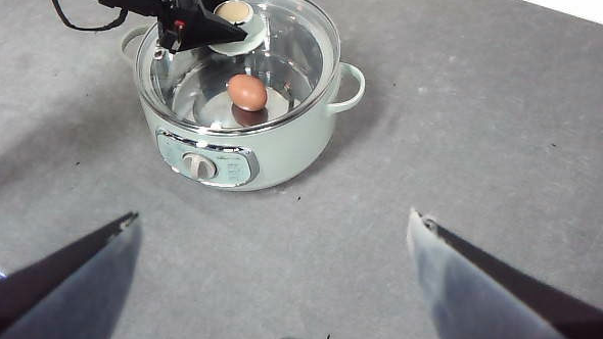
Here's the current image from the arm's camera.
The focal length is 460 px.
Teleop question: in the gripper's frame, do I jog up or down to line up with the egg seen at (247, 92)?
Down
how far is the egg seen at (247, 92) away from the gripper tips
Around 43.7 centimeters
